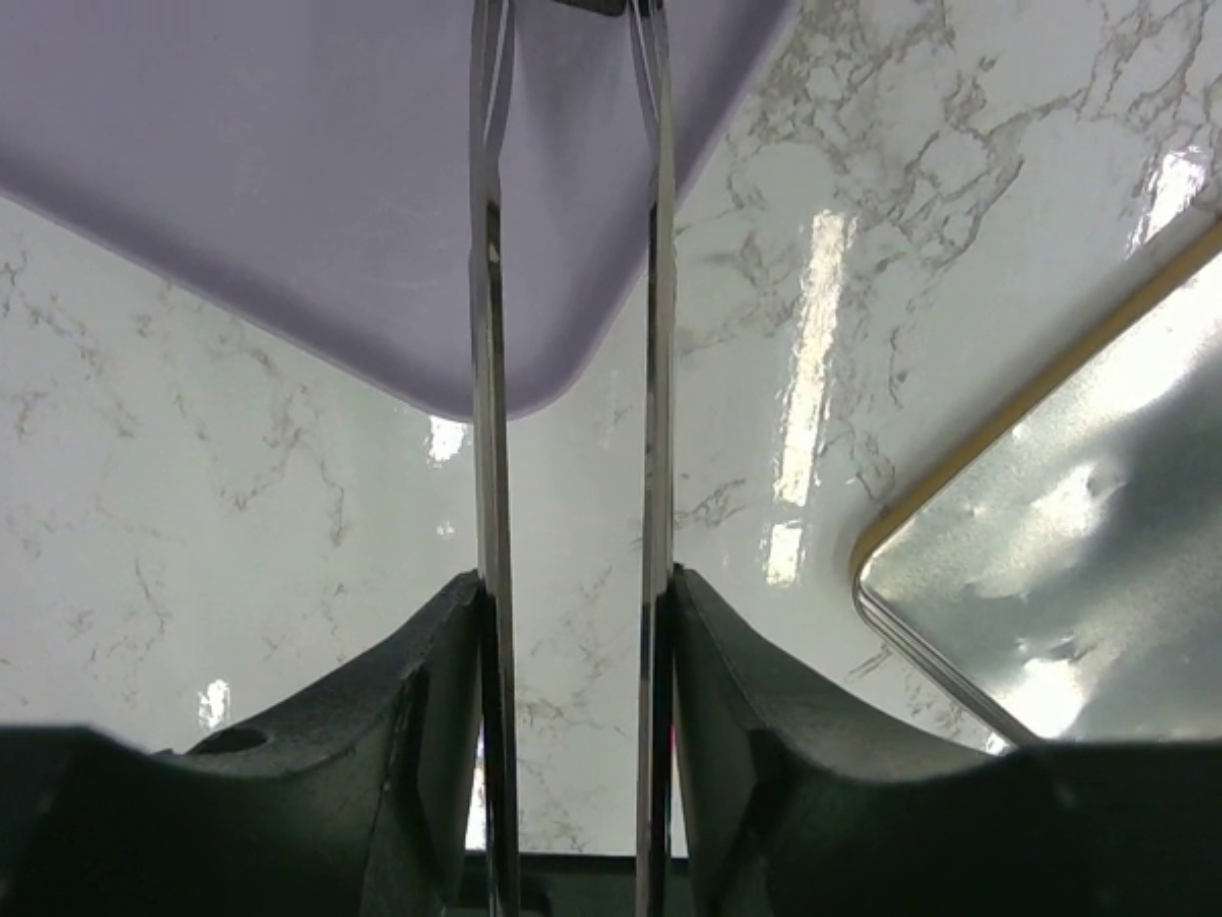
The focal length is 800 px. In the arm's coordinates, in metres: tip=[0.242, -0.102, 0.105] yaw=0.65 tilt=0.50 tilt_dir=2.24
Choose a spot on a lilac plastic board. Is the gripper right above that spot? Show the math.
Lilac plastic board: at (261, 151)
Going straight down, the gripper lands at: (579, 431)
Gap right in the image ≈ -0.082 m
Gap up in the image ≈ 0.079 m
Image right, in the arm's axes = (cos(yaw), sin(yaw)) = (cos(0.65), sin(0.65)) = (0.796, 0.605)
Image up, in the arm's axes = (-sin(yaw), cos(yaw)) = (-0.605, 0.796)
Move = gap right · image right + gap up · image up = -0.082 · (0.796, 0.605) + 0.079 · (-0.605, 0.796) = (-0.113, 0.013) m
Goal = tip + move = (0.242, -0.102) + (-0.113, 0.013) = (0.129, -0.089) m
Distance to move = √((-0.113)² + 0.013²) = 0.114 m
Lined up (within 0.02 m)? 0.114 ≥ 0.02, so no
